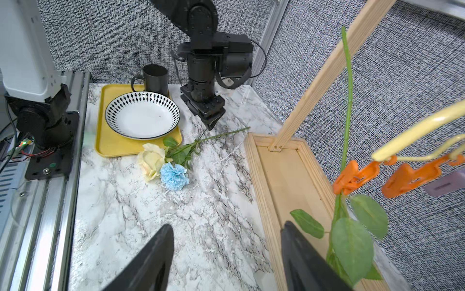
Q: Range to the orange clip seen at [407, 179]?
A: Around 18.6 cm.
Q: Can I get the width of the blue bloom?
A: I'd say 6.3 cm.
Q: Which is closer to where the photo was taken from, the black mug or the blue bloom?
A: The blue bloom, I think.
